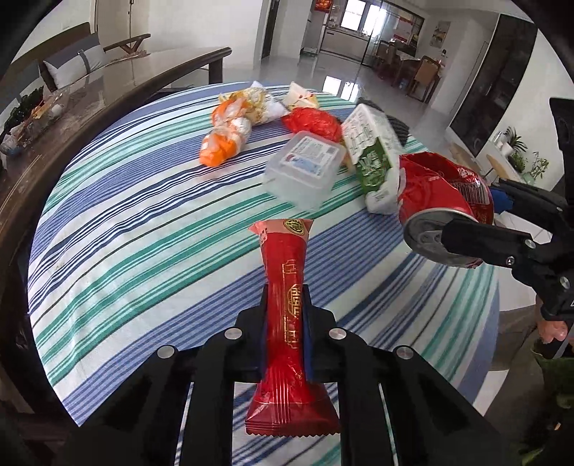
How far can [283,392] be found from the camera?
0.069m

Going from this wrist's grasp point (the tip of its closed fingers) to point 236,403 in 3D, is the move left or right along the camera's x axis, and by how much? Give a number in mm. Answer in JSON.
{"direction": "left", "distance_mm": 30}

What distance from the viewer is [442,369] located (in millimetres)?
127

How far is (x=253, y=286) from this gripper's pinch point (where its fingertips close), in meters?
0.028

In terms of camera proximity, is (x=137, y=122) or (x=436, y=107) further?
(x=436, y=107)

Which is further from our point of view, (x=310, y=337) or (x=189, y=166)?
(x=189, y=166)

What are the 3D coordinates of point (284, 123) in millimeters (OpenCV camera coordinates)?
(-2, -162, 274)

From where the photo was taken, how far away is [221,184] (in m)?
0.196

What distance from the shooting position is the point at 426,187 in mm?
99

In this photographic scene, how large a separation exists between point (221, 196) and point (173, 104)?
0.260 m

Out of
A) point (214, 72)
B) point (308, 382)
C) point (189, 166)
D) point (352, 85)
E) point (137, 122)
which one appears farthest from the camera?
point (352, 85)

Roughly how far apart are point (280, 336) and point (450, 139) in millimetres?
3137

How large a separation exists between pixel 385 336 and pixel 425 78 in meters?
4.364

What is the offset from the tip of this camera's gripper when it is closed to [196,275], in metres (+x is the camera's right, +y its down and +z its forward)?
(-0.063, -0.010, 0.015)

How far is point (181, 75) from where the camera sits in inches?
15.72

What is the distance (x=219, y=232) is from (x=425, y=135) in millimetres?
2467

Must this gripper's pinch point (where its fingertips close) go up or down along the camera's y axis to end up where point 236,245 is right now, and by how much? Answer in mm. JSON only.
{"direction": "up", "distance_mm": 31}

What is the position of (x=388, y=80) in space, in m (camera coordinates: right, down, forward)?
(1.946, -3.048, 3.003)

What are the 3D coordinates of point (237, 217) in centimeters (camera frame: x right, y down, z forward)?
(-4.0, -2.0, 17.9)

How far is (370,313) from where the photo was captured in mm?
150

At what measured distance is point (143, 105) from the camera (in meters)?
0.312

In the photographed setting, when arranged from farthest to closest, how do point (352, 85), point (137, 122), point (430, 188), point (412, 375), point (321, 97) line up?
point (352, 85), point (321, 97), point (137, 122), point (430, 188), point (412, 375)

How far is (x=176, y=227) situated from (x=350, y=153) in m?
0.197

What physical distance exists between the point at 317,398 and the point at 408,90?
4.442 m

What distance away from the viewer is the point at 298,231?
4.75 inches

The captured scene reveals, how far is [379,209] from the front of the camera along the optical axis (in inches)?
7.92

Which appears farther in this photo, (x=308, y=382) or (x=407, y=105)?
(x=407, y=105)
